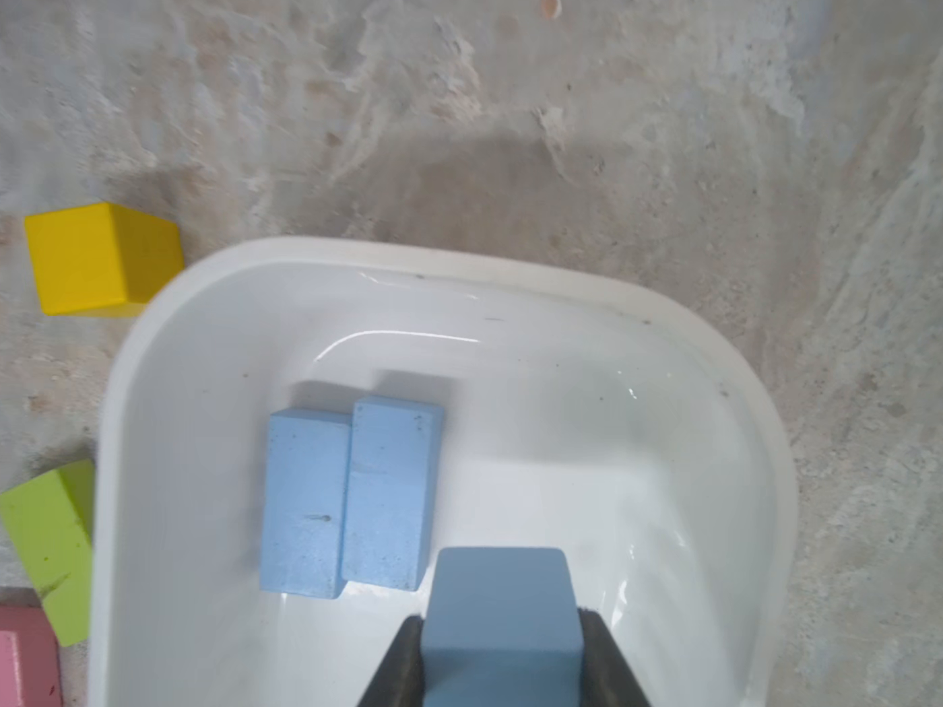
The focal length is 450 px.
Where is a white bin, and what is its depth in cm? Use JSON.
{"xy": [614, 444], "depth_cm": 16.6}
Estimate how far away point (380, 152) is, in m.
0.17
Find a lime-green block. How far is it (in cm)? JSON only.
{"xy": [44, 509], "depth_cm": 17.2}
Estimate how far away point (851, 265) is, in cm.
15.8
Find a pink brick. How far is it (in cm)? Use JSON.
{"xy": [3, 641], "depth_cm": 17.9}
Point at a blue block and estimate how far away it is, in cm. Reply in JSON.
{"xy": [502, 646], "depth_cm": 7.5}
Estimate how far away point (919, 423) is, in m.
0.16
